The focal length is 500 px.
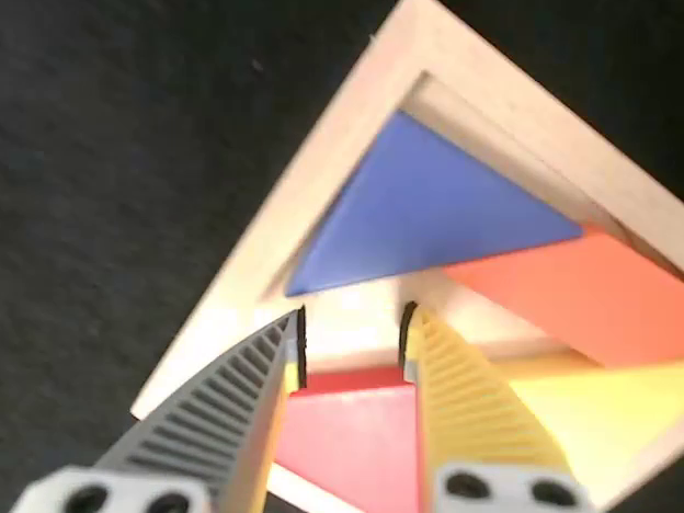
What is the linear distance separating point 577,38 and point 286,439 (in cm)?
12.1

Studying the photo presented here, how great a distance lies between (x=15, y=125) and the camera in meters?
0.108

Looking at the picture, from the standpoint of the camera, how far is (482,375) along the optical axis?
101 mm

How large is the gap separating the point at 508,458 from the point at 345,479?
0.078m

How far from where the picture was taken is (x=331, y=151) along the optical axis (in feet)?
0.356

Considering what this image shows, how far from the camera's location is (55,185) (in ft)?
0.370

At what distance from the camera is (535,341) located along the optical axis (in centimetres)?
13.4

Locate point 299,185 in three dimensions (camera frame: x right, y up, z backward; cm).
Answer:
(-1.0, 1.6, -11.2)

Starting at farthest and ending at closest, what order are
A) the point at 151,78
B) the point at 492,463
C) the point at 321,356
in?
the point at 321,356, the point at 151,78, the point at 492,463

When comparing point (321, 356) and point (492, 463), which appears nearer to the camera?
point (492, 463)

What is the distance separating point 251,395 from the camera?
0.099 meters

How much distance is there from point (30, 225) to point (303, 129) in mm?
68

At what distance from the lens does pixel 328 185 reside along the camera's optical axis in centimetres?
11.2

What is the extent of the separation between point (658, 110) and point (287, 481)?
133 mm

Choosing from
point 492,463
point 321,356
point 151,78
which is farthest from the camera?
point 321,356

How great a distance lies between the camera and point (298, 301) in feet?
0.424

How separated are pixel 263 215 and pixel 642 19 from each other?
0.088 meters

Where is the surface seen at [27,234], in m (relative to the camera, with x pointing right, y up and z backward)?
(-0.074, 0.005, -0.116)

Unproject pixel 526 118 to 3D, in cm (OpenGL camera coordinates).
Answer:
(3.8, 2.8, -10.3)

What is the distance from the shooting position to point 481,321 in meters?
0.131

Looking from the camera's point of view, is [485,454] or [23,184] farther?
[23,184]

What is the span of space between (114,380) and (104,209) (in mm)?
47

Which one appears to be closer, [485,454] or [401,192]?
[485,454]
